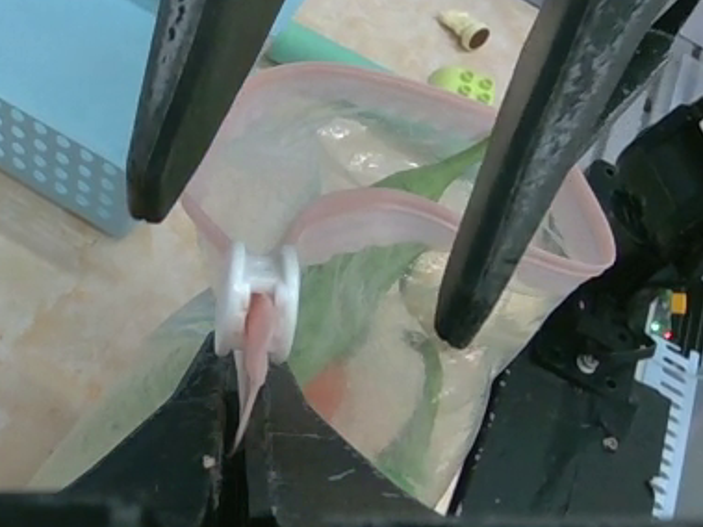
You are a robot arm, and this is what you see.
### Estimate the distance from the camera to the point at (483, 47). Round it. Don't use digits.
twenty-seven inches

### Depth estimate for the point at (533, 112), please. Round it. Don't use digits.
four inches

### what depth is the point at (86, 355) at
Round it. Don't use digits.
seventeen inches

